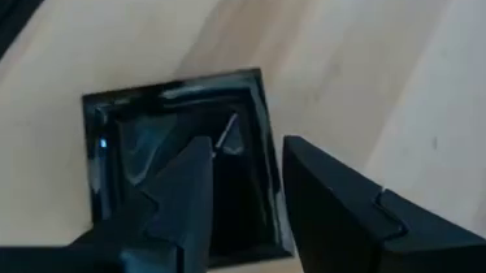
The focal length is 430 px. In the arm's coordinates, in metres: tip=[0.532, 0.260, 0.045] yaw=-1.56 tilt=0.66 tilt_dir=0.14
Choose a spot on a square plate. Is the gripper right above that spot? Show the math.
Square plate: at (153, 136)
Where the gripper would land: (257, 170)
Offset right in the picture ≈ -0.034 m
Offset up in the picture ≈ 0.010 m
Picture right, in the arm's axes = (cos(yaw), sin(yaw)) = (cos(-1.56), sin(-1.56)) = (0.011, -1.000)
Picture up, in the arm's axes = (-sin(yaw), cos(yaw)) = (1.000, 0.011)
Move = offset right × picture right + offset up × picture up = -0.034 × (0.011, -1.000) + 0.010 × (1.000, 0.011) = (0.010, 0.034) m
Goal = tip + move = (0.532, 0.260) + (0.010, 0.034) = (0.542, 0.294) m
Length of the move = √(0.010² + 0.034²) = 0.035 m
Lined up (within 0.02 m)? 0.035 ≥ 0.02, so no
